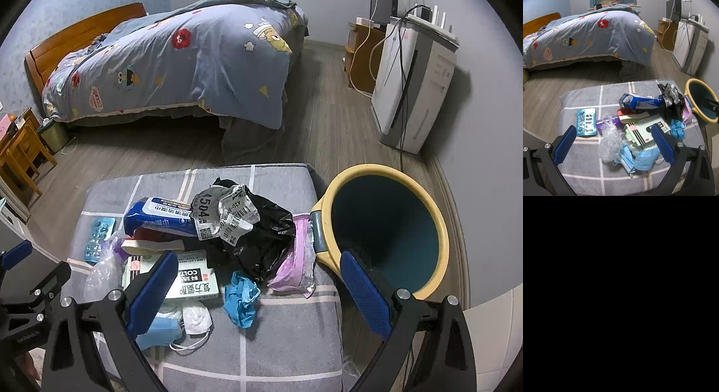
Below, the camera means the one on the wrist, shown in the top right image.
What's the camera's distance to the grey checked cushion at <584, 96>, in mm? 352 millimeters
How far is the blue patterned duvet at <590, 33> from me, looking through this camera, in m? 0.517 meters
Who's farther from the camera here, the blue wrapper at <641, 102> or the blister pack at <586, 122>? the blister pack
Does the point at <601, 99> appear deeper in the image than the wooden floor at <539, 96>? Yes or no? no
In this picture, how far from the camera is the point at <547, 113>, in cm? 54.6 centimeters
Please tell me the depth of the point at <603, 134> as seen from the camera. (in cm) 21.9 centimeters
